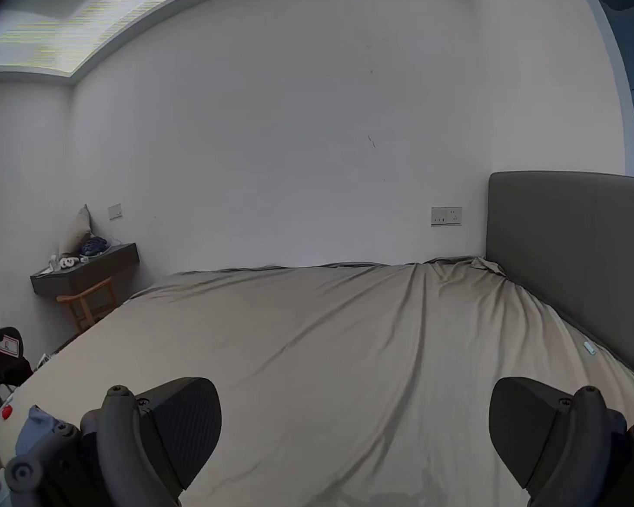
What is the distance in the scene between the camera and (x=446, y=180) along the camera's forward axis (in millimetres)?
1137

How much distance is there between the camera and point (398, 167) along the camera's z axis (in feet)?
3.803

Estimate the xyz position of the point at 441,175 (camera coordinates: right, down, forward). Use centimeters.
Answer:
(63.2, -41.5, 113.4)

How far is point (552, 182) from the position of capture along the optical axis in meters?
0.575

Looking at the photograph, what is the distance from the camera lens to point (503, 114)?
0.933 m

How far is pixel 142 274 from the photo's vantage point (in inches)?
61.94

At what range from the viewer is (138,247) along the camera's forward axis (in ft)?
4.966

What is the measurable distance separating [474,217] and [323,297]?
3.069 feet

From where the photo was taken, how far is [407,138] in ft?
3.638

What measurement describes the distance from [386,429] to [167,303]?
1088 mm

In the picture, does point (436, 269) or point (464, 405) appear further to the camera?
point (436, 269)

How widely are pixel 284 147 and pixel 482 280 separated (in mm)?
1166

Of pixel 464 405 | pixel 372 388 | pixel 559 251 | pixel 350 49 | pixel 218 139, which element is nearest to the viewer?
pixel 464 405

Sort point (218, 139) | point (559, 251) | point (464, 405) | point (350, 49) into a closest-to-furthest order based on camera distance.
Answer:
point (464, 405), point (559, 251), point (350, 49), point (218, 139)

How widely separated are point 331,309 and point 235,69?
136.5cm

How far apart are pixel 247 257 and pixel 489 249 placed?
136.3 cm

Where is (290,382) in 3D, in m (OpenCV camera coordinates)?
(-0.071, 0.302, 0.535)

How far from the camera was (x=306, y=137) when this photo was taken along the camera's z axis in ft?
3.877

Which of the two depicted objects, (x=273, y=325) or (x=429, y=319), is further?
(x=273, y=325)

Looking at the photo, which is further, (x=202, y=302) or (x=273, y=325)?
(x=202, y=302)

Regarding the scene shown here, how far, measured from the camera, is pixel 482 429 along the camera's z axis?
30.6cm

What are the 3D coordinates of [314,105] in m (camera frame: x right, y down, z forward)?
(-0.036, -0.756, 1.129)

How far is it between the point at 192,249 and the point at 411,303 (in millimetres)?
1301
